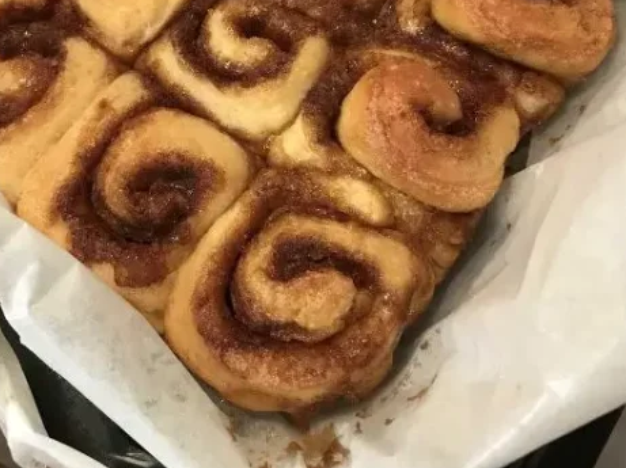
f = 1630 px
From where the picture was taken, the spot at (181, 102) is about 497 millimeters away.
The Euclidean distance from the cinnamon roll seen at (293, 299) to the spot at (181, 102) measures 79 millimeters.
The estimated distance from the spot at (38, 266) to the spot at (452, 206) is 120 millimeters.
The cinnamon roll seen at (293, 299) sits 450 millimeters from the camera.
Along the camera's viewing axis, the spot at (572, 263) is 440 millimeters out.
